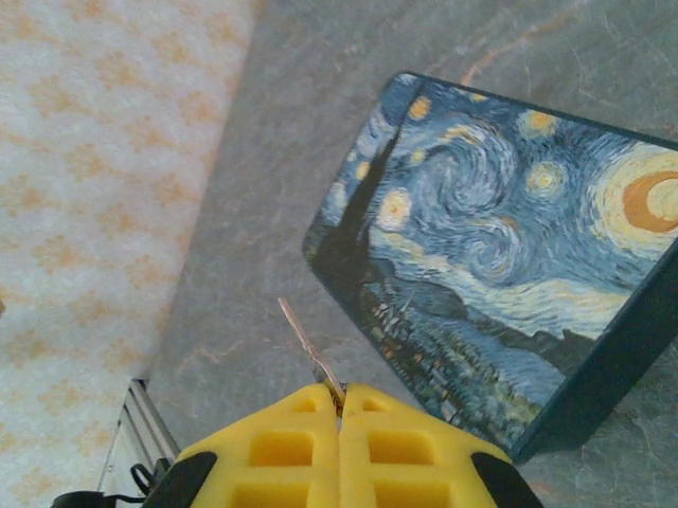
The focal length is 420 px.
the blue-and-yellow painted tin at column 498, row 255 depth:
16 centimetres
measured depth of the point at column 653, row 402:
18 centimetres
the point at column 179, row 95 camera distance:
67 centimetres
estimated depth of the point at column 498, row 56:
28 centimetres
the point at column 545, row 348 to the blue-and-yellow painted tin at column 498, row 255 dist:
4 centimetres
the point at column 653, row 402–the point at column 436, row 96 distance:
17 centimetres
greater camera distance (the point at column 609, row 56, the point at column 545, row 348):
The point at column 609, row 56
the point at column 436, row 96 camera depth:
21 centimetres
